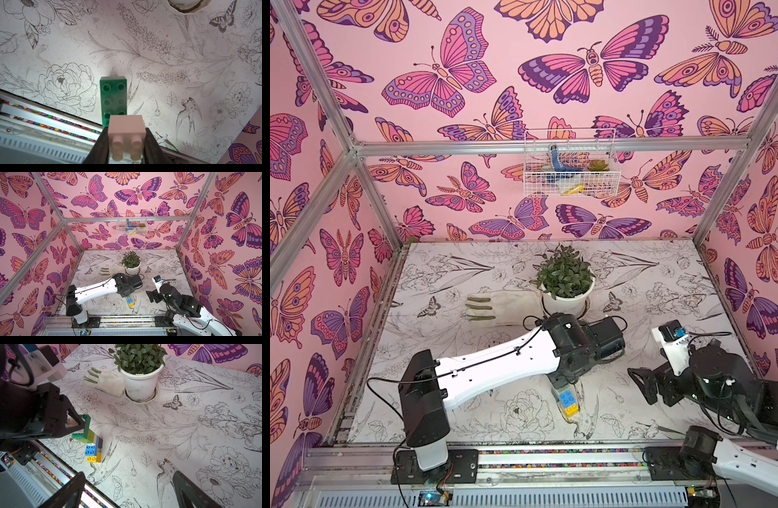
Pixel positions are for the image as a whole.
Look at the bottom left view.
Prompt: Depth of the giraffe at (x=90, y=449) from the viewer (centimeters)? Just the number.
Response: 29.8

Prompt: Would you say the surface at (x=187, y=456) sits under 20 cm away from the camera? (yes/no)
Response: No

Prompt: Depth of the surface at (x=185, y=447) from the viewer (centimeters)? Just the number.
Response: 32.9

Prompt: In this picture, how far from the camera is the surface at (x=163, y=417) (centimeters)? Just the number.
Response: 38.3

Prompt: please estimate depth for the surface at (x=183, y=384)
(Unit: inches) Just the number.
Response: 17.4

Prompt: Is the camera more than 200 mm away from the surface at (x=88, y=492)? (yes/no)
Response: Yes

